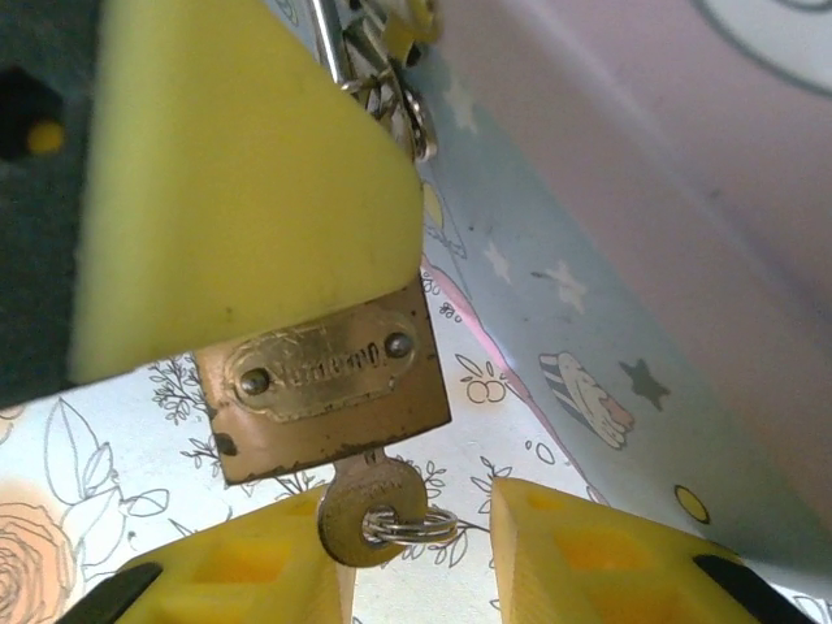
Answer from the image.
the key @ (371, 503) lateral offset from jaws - left by 0.8 centimetres
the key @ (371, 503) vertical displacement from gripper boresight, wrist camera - up by 1.9 centimetres
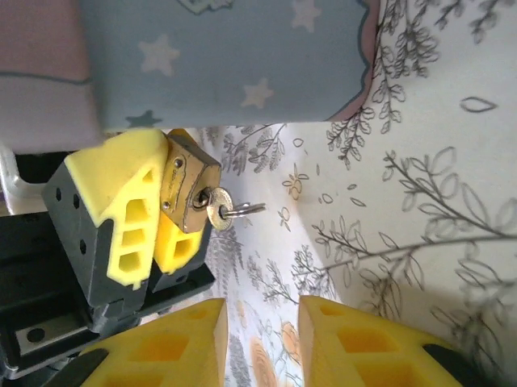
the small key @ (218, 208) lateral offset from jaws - left by 1.6 centimetres
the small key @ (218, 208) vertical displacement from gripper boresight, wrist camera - up by 1.9 centimetres
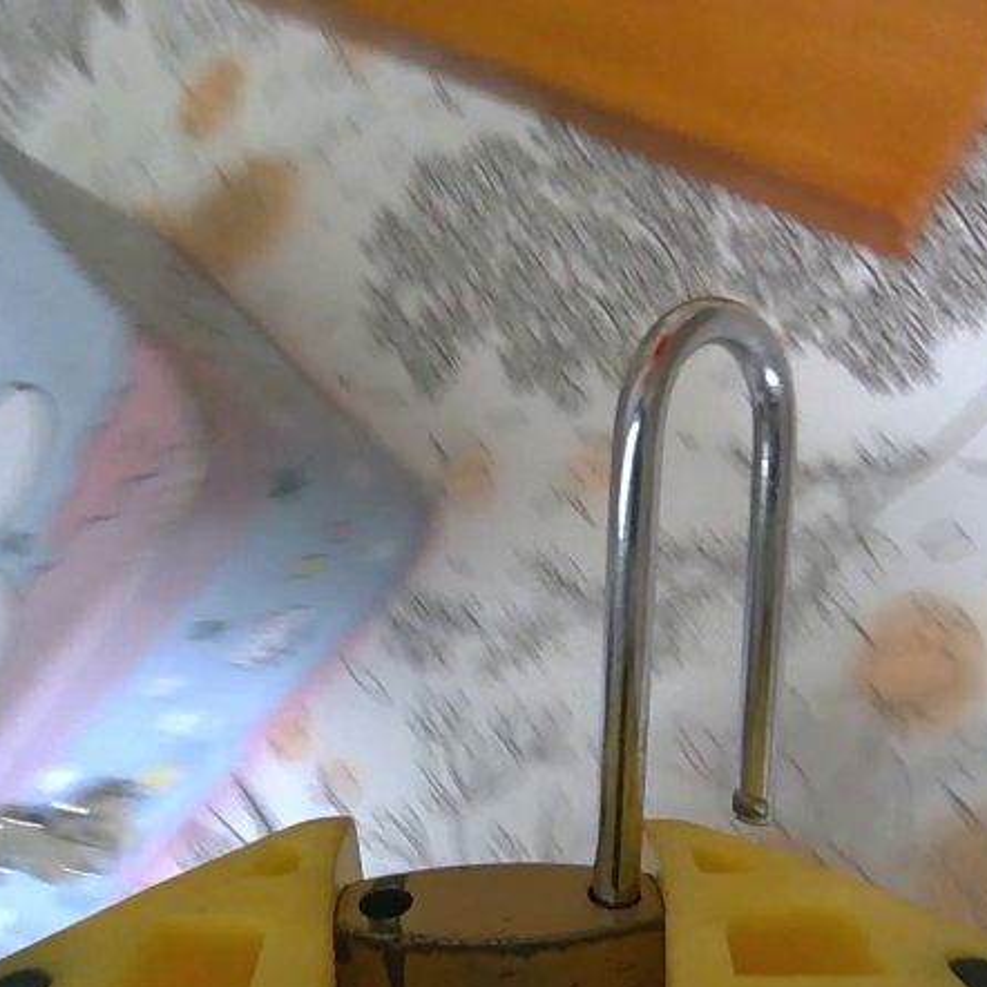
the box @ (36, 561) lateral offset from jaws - left by 6.9 centimetres
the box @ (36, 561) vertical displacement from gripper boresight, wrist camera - up by 1.3 centimetres
